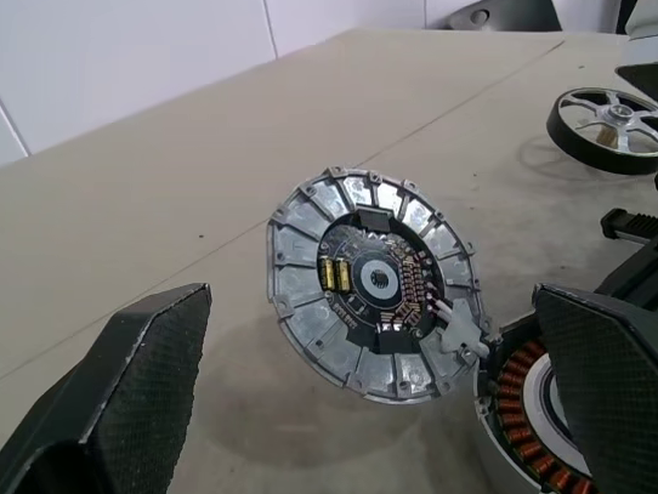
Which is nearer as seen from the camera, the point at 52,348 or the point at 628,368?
the point at 628,368

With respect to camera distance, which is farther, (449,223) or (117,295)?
(117,295)

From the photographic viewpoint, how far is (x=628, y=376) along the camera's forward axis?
0.067 meters

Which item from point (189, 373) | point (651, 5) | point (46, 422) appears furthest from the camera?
point (651, 5)

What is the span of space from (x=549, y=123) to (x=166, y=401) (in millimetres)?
273

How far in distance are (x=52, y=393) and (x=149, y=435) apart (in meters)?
0.014

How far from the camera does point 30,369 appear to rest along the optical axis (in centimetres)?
19.0

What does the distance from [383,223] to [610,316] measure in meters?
0.066

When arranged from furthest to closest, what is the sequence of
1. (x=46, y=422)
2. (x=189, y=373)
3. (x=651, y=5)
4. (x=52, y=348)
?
(x=52, y=348)
(x=651, y=5)
(x=189, y=373)
(x=46, y=422)

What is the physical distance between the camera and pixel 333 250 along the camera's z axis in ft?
0.393

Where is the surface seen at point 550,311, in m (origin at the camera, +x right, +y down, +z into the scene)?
(0.044, 0.013, 0.094)

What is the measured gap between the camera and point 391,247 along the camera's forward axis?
0.129 m

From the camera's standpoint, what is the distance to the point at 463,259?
135mm

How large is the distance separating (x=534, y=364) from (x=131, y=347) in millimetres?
101

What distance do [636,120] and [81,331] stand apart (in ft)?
0.942

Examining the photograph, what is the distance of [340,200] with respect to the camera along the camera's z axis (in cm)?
12.6

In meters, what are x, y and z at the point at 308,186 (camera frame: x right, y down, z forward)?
(-0.005, -0.015, 0.123)

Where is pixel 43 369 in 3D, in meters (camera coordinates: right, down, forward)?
(-0.115, 0.049, 0.188)

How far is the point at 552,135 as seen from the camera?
0.270 m

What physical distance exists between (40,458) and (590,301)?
0.270 feet

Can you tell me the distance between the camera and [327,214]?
12.1 centimetres

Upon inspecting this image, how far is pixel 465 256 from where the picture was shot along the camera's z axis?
0.445 feet

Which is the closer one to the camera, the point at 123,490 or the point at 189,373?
the point at 123,490
